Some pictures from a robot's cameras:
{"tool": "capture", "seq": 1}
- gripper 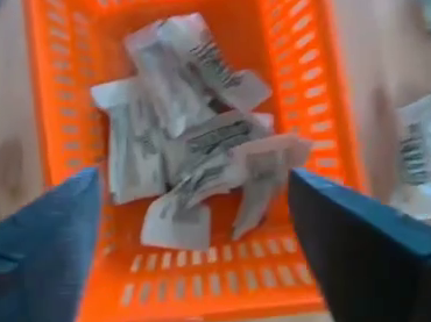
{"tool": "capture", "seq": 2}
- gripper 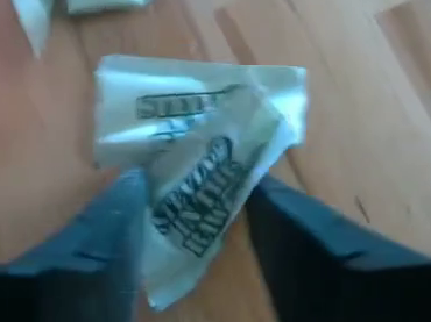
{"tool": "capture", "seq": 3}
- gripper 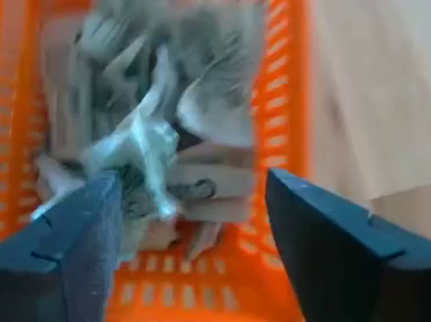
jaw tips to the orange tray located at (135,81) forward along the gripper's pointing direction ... 5.1 cm
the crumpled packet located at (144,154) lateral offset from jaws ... 1.7 cm to the left
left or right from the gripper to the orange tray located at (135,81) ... Left
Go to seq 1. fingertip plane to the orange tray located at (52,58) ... 5.7 cm
